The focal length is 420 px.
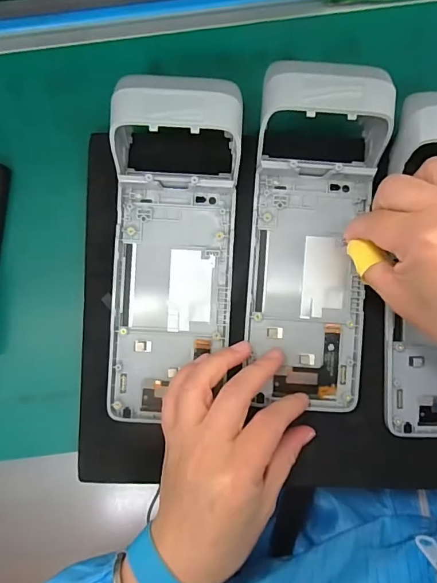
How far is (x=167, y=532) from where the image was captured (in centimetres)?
25.3

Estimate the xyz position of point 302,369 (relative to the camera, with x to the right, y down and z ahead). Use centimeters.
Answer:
(5.8, 5.4, 29.1)

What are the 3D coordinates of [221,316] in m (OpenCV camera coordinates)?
(0.002, 0.017, 0.293)

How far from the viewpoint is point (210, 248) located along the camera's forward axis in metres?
0.293

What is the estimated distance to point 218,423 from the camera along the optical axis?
251 millimetres

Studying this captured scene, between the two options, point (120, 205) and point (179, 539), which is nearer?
point (179, 539)

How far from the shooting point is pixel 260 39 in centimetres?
32.6

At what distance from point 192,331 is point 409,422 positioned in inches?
6.37

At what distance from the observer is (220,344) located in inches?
11.47

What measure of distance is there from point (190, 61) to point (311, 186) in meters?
0.135

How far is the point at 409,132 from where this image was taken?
265 mm

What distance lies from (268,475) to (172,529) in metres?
0.066

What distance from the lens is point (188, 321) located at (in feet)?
0.965

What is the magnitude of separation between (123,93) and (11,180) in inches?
4.68

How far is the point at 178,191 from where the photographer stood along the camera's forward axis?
0.297 m

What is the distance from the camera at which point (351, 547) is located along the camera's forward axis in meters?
0.254

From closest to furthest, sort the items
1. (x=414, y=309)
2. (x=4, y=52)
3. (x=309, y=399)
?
(x=414, y=309), (x=309, y=399), (x=4, y=52)

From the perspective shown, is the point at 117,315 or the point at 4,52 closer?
the point at 117,315

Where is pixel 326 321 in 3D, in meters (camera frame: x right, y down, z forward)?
(0.075, 0.020, 0.293)

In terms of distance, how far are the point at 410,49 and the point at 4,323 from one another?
367 mm

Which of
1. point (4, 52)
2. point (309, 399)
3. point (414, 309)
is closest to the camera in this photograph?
point (414, 309)

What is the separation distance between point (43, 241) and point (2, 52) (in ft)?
0.484

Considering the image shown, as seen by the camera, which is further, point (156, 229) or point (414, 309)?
point (156, 229)
